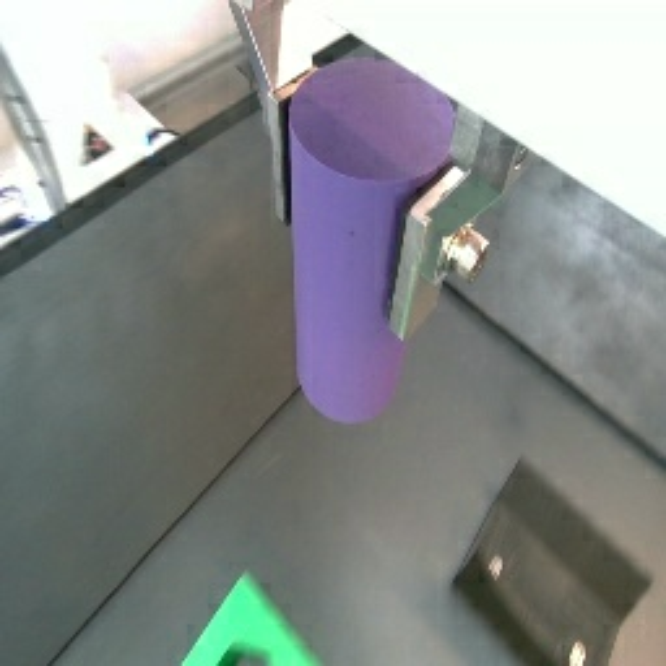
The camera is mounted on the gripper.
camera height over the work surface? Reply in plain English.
It's 15.2in up.
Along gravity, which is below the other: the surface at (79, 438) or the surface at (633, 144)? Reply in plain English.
The surface at (79, 438) is lower.
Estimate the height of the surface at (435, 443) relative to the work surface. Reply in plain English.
Its height is 0.0in.
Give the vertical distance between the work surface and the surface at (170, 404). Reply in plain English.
It's 2.5in up.
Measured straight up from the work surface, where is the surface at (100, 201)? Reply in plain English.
It's 6.5in up.
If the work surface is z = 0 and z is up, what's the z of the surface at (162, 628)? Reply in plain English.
It's 0.0in up.
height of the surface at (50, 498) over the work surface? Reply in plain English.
Its height is 2.7in.
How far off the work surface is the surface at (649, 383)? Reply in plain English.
Its height is 1.6in.
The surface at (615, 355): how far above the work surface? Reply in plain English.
Its height is 1.7in.
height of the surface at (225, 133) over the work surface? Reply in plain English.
Its height is 6.5in.
